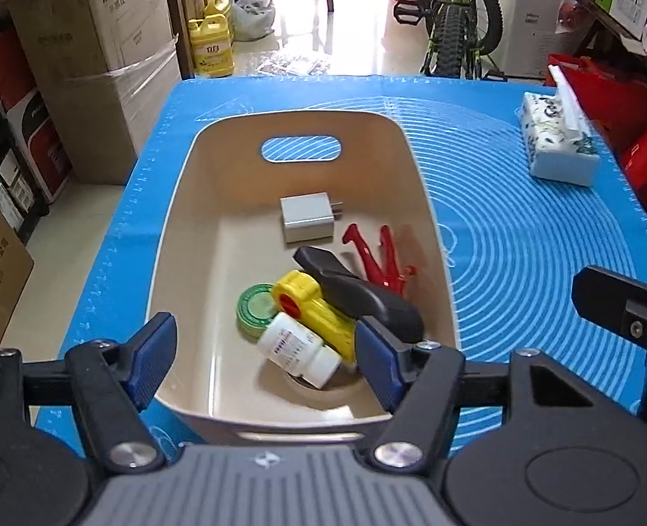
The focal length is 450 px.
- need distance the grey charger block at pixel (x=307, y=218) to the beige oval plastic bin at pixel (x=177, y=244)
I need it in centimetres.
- About 14.9 centimetres apart.
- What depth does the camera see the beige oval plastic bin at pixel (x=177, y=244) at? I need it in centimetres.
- Roughly 35.2 centimetres.
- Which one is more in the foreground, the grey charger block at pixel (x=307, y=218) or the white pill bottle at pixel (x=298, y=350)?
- That's the white pill bottle.
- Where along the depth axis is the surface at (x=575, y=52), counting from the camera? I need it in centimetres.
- Approximately 115.4 centimetres.
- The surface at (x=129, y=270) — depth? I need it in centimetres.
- 44.6 centimetres.
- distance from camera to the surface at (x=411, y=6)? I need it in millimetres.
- The surface at (x=411, y=6) sits about 1134 millimetres away.
